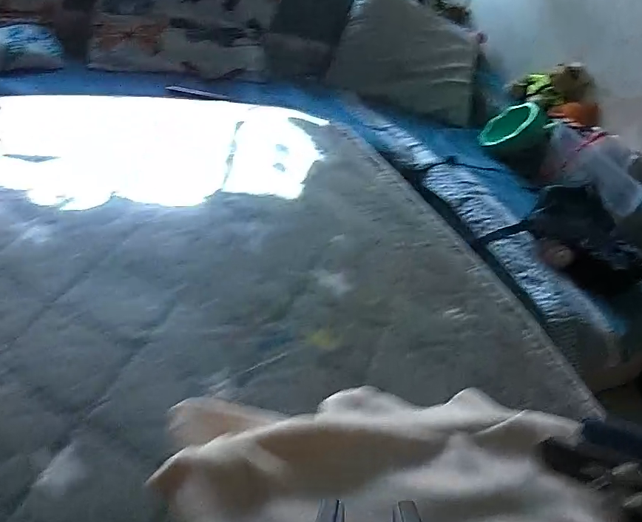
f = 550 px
the grey quilted star-pattern table cover at (69, 304) farther than the cream garment at (365, 452) by:
41 mm.
far object the point at (243, 481) vs the point at (58, 302):
The point at (58, 302).
depth to the point at (245, 298):
320 mm.
3D distance between the cream garment at (365, 452) and the grey quilted star-pattern table cover at (69, 304):
170 mm.
the point at (470, 342) distance to camera:
367 mm.
